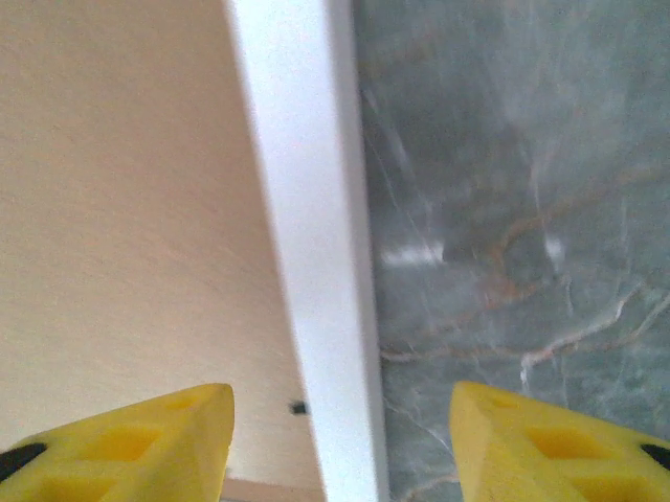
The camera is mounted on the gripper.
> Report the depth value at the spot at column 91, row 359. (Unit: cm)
15.7 centimeters
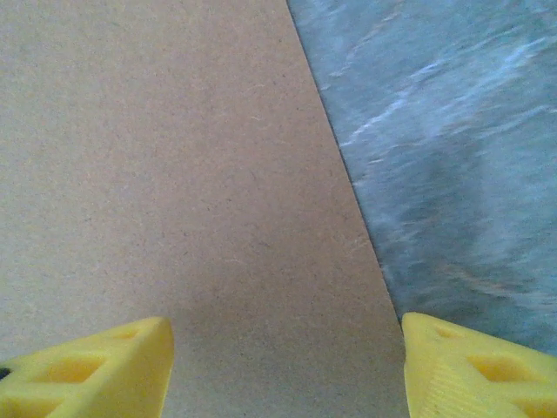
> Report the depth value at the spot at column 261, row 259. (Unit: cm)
10.3 centimeters
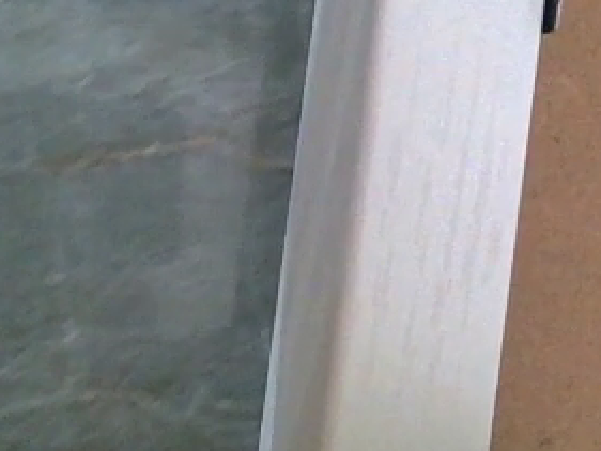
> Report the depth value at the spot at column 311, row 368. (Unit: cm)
8.7 centimeters
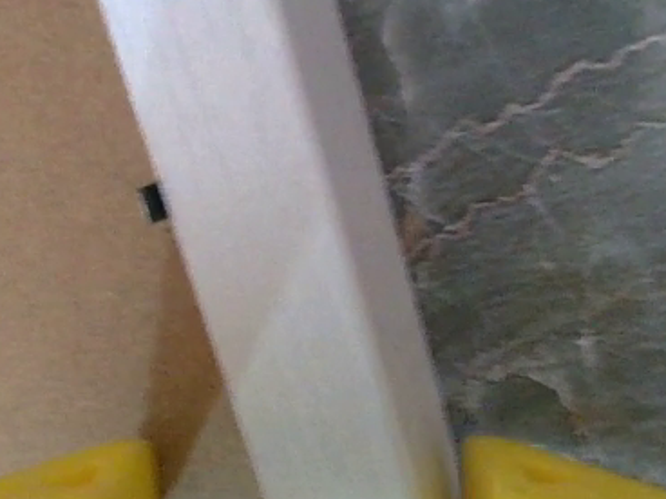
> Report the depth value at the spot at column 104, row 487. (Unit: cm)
7.7 centimeters
